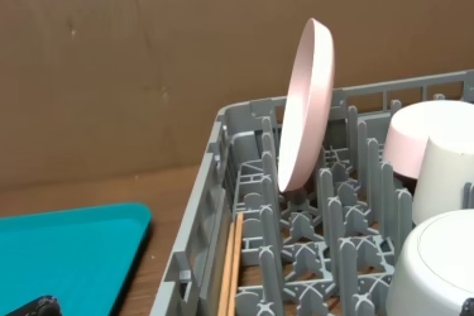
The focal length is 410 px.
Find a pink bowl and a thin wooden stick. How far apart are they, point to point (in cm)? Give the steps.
Pink bowl: at (314, 67), depth: about 36.0 cm
Thin wooden stick: at (238, 252), depth: about 38.7 cm
Offset in the image plane: about 18.1 cm
Depth offset = 38.7 - 36.0 = 2.7 cm
Distance = sqrt(offset in the image plane^2 + depth offset^2) = sqrt(18.1^2 + 2.7^2) = 18.3 cm
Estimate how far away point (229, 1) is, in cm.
54.4
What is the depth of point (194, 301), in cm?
26.9
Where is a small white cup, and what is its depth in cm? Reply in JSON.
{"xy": [465, 152], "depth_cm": 30.5}
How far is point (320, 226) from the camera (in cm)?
43.7
